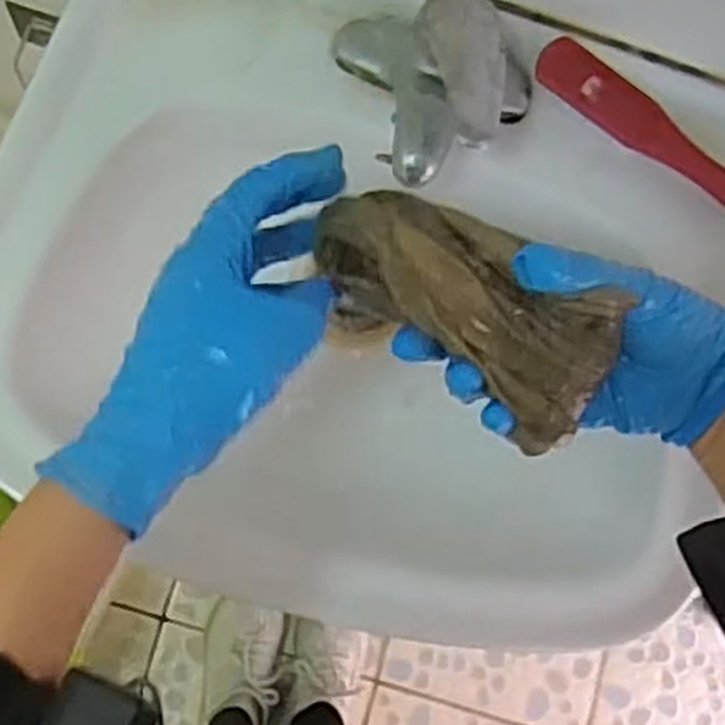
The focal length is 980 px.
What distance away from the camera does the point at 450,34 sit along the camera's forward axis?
1.717 feet

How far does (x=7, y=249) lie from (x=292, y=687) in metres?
0.812

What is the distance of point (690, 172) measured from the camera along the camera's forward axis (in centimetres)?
61.5

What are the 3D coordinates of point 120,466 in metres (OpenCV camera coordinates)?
(-0.090, 0.039, 0.357)

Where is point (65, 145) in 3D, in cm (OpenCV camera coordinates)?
(-17.9, -13.0, 57.3)

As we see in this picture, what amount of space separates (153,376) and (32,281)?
0.780ft

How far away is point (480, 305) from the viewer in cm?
40.1

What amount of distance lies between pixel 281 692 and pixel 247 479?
28.19 inches

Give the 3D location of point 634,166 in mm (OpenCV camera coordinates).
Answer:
(167, -122, 613)

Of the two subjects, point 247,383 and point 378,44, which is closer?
point 247,383

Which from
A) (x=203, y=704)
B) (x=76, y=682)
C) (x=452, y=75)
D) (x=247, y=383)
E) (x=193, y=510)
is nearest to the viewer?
(x=76, y=682)

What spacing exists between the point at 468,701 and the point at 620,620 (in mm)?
749

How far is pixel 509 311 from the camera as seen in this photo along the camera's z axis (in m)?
0.398

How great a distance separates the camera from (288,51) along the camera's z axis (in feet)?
1.973

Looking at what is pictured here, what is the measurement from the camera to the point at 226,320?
0.377m

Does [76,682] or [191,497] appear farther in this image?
[191,497]

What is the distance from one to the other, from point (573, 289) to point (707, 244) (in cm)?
26.0

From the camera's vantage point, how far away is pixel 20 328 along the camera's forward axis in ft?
1.847

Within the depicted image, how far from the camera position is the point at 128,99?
1.923 feet

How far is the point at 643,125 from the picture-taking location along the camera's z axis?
0.616m

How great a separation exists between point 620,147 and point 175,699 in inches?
36.08

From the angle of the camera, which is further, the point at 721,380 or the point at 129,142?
the point at 129,142

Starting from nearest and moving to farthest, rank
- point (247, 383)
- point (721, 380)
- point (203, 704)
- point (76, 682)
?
1. point (76, 682)
2. point (247, 383)
3. point (721, 380)
4. point (203, 704)
